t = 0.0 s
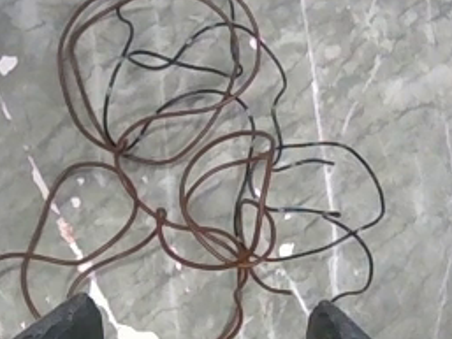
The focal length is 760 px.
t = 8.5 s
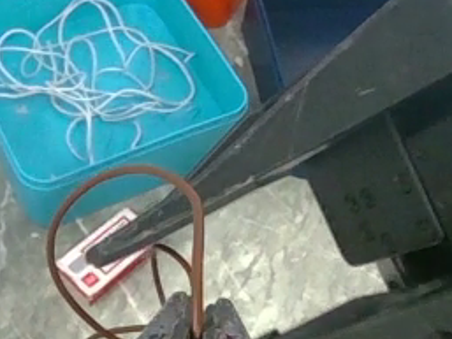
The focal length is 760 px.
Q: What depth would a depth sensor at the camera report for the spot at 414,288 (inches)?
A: 7.6
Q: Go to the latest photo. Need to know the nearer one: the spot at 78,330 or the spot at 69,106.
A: spot at 78,330
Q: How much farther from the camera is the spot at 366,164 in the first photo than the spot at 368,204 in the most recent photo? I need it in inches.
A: 6.0
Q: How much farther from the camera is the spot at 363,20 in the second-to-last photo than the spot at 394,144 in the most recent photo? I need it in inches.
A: 7.1
